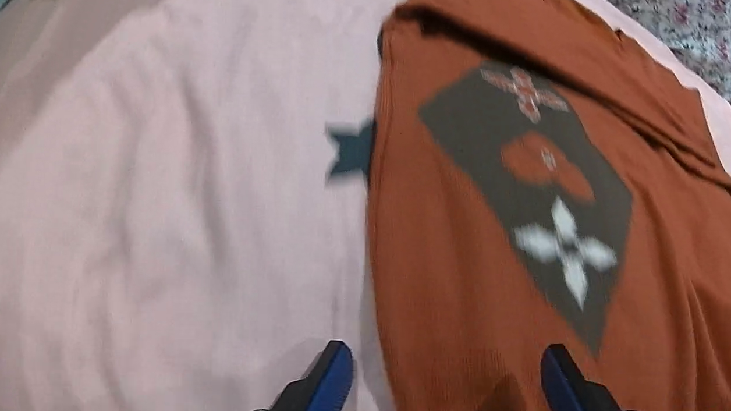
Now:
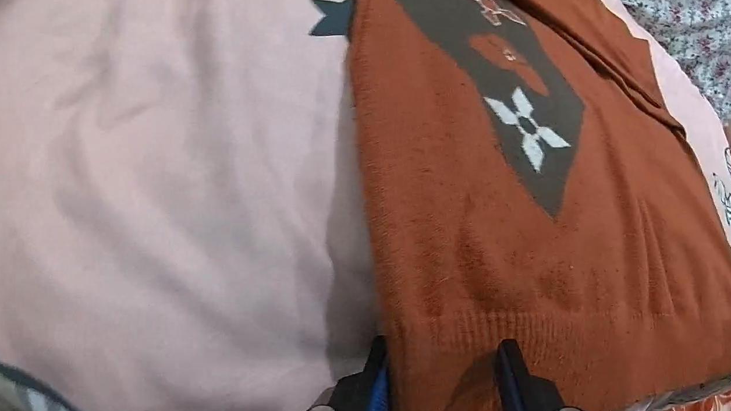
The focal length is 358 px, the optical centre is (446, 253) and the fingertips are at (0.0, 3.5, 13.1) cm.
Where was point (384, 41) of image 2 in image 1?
[407, 178]
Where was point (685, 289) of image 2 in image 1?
out of view
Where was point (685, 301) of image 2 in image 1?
out of view
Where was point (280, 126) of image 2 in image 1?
[297, 302]
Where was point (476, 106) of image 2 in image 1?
[512, 247]
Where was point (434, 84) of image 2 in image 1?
[464, 230]
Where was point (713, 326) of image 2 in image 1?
out of view
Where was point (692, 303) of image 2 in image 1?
out of view
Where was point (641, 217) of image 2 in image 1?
[690, 314]
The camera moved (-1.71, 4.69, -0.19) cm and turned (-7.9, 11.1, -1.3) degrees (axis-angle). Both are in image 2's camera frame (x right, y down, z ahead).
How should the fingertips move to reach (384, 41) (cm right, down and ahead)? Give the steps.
In image 1: (407, 178)
Lens distortion: too large to triangulate
Estimated depth: about 15.5 cm
Right of the camera: about -3.1 cm
Down from the camera: about -10.7 cm
From the fingertips = (right, down, depth) - fingertips = (-3.1, -10.7, 15.5) - (0.0, 3.5, 13.1) = (-3.1, -14.2, 2.4) cm
Between the fingers? no
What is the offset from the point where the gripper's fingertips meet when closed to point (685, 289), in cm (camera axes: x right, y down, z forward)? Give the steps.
In image 1: out of view, so can't triangulate
Estimated depth: about 23.2 cm
Right of the camera: about 18.5 cm
Down from the camera: about 2.8 cm
From the fingertips = (right, down, depth) - fingertips = (18.5, 2.8, 23.2) - (0.0, 3.5, 13.1) = (18.5, -0.7, 10.1) cm
Between the fingers? no
